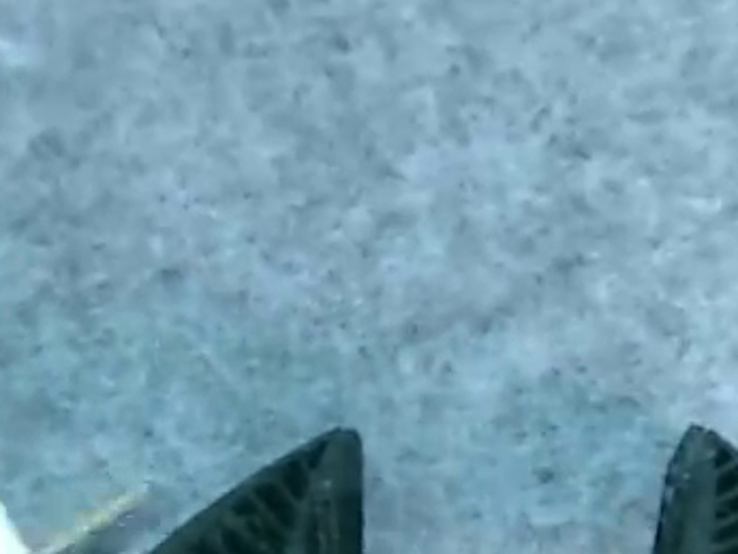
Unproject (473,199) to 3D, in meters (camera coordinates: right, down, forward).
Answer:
(0.013, -0.010, 0.120)

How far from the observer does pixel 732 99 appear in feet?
0.387

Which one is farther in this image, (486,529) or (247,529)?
(486,529)

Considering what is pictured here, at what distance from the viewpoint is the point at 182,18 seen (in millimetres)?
119

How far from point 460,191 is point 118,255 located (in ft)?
0.142

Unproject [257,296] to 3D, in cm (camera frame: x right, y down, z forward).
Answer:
(-1.4, 0.2, 12.2)

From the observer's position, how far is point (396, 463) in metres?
0.124

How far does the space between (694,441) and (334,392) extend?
45mm

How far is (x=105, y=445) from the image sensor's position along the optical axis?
0.125 meters

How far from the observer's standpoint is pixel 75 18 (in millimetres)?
120

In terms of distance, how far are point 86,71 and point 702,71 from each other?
0.075 m

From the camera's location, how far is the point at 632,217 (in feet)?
0.393

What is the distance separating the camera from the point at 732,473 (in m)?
0.109

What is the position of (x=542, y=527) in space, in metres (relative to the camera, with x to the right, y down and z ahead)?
(0.022, 0.033, 0.124)

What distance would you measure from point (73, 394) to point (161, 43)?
45 millimetres

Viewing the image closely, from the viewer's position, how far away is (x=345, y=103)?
0.393 feet

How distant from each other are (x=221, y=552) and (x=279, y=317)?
0.032 meters

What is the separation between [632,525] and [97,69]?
0.088 meters

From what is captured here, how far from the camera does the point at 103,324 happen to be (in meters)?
0.123
